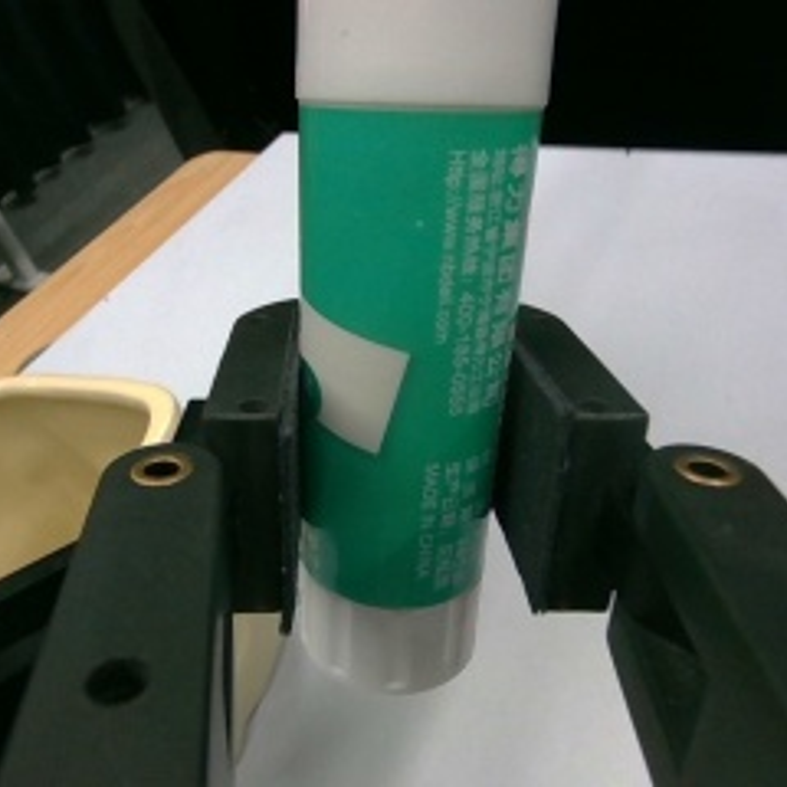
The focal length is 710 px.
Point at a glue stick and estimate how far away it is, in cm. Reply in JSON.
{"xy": [421, 70], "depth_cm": 7.2}
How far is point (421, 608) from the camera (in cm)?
9.8
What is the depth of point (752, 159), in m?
0.372
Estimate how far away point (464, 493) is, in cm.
9.3
